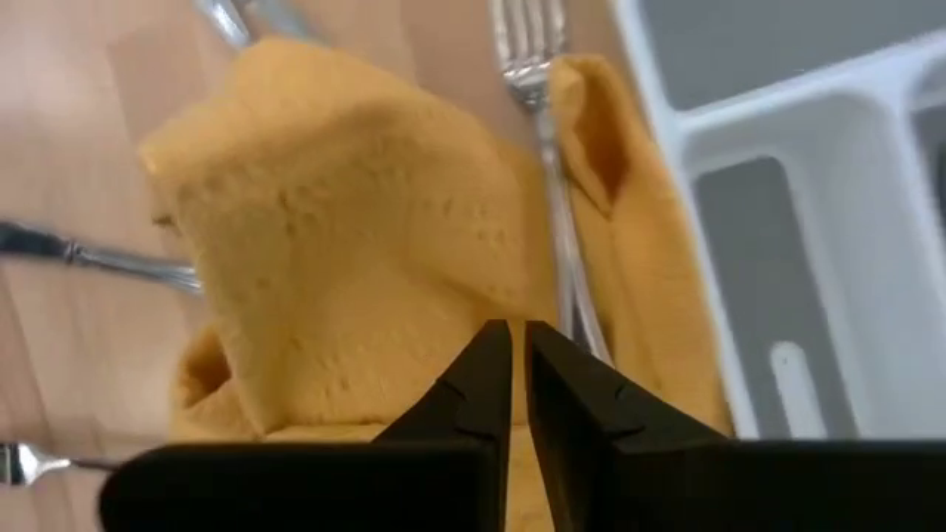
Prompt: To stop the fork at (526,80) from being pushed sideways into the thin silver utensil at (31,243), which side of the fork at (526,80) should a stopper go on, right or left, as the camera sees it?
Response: left

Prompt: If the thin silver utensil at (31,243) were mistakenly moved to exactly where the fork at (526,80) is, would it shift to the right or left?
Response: right

